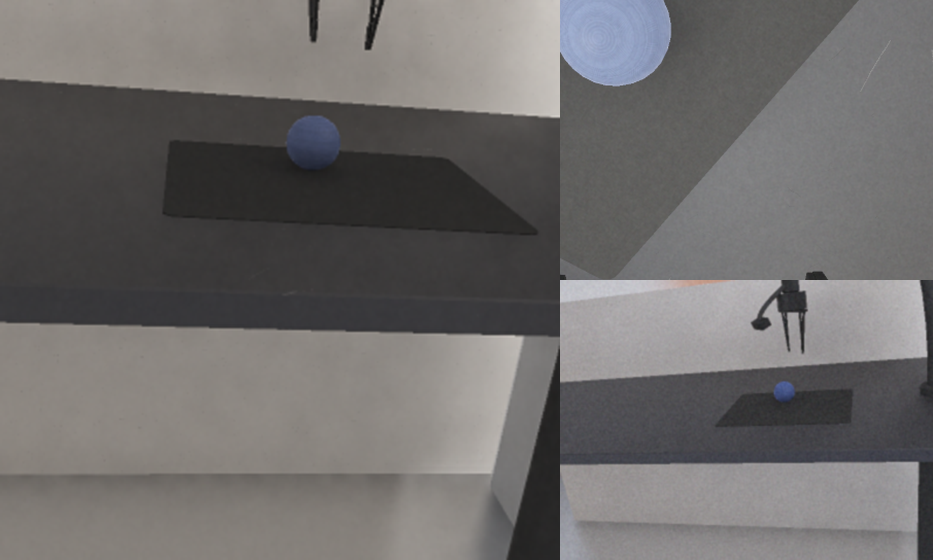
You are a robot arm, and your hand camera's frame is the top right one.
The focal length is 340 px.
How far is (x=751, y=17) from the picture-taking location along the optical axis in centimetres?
19.5

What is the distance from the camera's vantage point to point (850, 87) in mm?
223

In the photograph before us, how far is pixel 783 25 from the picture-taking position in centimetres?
20.0

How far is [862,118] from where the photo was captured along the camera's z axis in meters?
0.23

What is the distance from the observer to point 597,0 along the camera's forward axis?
13.3 cm

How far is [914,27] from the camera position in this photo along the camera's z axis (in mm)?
212

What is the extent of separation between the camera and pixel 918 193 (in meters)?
0.27
